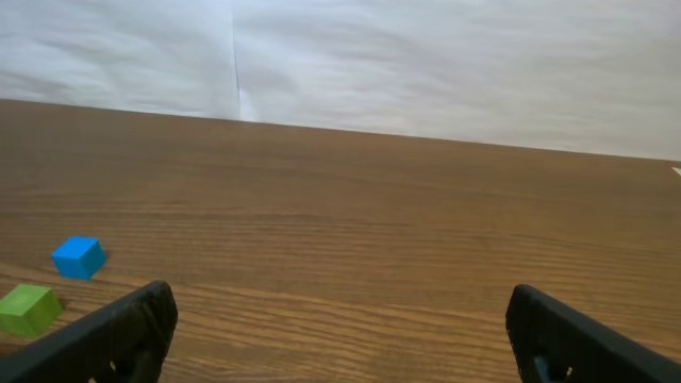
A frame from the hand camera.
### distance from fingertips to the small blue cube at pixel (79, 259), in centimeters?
30.2 centimeters, roughly.

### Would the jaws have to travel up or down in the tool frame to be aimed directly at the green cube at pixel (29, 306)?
It's down in the gripper's frame.

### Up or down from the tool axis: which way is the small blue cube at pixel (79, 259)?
The gripper should go down.

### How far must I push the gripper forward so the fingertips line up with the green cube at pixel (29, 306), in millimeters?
About 108 millimeters, forward only.

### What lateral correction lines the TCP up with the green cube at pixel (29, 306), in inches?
Maybe 9.1 inches left.

